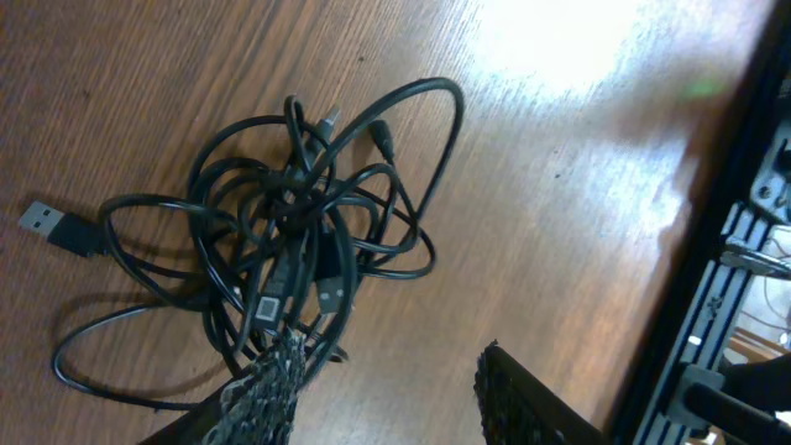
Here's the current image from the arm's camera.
Q1. Does the TCP fall short of the USB plug at (69, 233) after 20 cm along its heading? (yes/no)
A1. No

Q2. Left of the end effector or right of it, where's the USB plug at (69, 233)?
A2. The lateral correction needed for the USB plug at (69, 233) is to the left.

